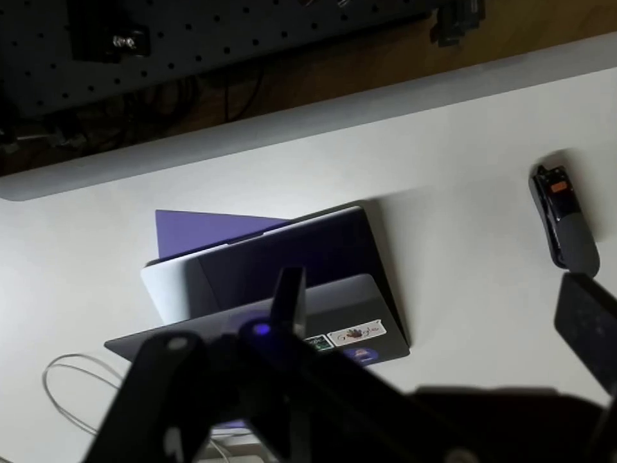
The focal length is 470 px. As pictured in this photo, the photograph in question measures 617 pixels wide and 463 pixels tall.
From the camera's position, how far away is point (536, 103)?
501 millimetres

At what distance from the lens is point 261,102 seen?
4.350 feet

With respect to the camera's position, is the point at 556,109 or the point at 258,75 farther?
the point at 258,75

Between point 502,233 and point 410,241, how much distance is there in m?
0.111

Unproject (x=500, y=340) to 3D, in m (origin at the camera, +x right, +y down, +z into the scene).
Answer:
(0.252, 0.143, 0.598)

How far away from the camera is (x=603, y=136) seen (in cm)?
50.0

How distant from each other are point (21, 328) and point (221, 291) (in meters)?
0.303

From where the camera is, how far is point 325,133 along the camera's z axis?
1.788ft

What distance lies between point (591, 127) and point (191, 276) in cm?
50.9

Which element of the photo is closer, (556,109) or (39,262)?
(556,109)

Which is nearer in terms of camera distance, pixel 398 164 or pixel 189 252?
pixel 398 164

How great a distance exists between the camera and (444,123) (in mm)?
521

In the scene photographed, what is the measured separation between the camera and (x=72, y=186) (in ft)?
2.017

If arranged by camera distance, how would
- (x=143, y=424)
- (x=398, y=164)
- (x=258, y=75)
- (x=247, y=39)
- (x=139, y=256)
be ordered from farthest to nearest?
(x=258, y=75), (x=139, y=256), (x=398, y=164), (x=247, y=39), (x=143, y=424)

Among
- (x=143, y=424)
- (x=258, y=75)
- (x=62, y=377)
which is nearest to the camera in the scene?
(x=143, y=424)

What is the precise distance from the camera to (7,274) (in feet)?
2.194

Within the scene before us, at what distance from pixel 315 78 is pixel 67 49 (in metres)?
0.874

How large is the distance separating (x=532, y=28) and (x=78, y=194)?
3.686 ft

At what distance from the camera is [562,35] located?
1.159 m

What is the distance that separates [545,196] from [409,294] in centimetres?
20.2

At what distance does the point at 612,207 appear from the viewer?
0.523 m

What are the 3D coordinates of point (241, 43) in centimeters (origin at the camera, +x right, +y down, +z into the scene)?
(-6.4, -18.5, 47.1)

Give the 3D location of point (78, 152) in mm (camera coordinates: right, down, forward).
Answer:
(-297, -103, 639)
